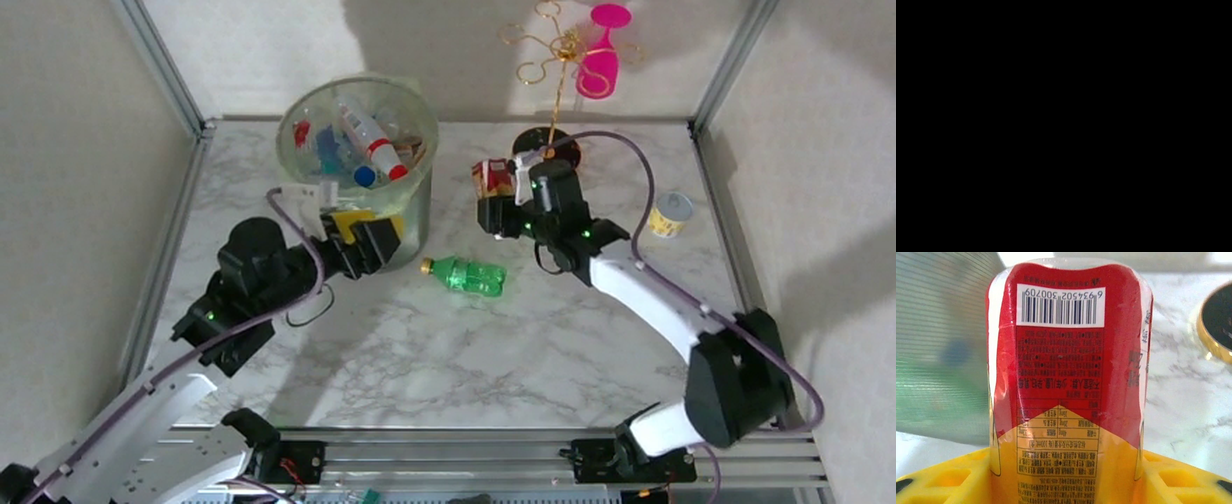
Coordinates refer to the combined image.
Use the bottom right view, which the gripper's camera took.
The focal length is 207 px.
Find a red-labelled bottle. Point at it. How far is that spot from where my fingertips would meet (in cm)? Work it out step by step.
Where the fingertips would meet: pixel (1065, 459), depth ≈ 9.3 cm
Red-labelled bottle: pixel (1069, 384), depth ≈ 5.8 cm
Forward = object depth - fingertip depth = 5.8 - 9.3 = -3.5 cm
Right of the fingertips ≈ 0.1 cm
Down from the fingertips ≈ -3.5 cm
Distance = √(forward² + right² + down²) = √((-3.5)² + 0.1² + (-3.5)²) = 5.0 cm
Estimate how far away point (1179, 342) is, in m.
0.308
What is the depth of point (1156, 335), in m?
0.326
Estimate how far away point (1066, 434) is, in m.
0.059
